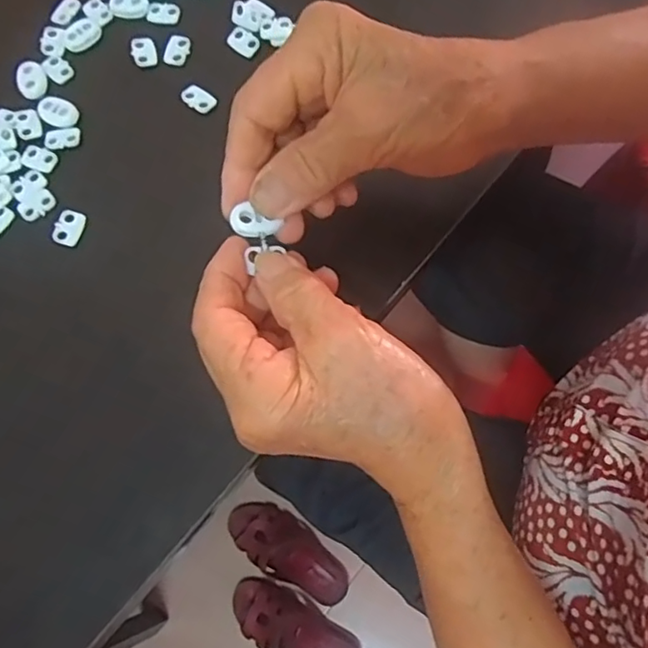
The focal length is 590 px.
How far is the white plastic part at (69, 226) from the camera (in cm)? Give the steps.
Edge pixels: (73, 210), (63, 246)
True size ≈ 2.0 cm
Size in pixels = √((73 - 63)² + (246 - 210)²) = 37 px
Depth = focal length · true size / size in pixels = 590 · 2.0 / 37 = 31.9 cm
